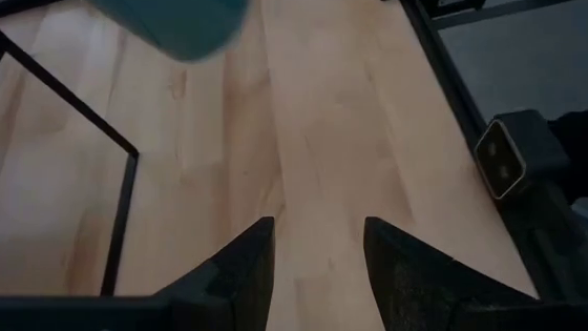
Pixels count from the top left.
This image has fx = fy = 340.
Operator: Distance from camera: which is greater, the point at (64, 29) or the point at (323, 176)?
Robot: The point at (64, 29)
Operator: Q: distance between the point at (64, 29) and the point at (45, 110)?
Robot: ~15.3 centimeters
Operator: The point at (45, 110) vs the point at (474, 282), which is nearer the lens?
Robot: The point at (474, 282)
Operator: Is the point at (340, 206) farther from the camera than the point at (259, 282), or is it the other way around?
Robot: The point at (340, 206)
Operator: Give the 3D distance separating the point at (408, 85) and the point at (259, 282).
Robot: ~28.7 centimeters
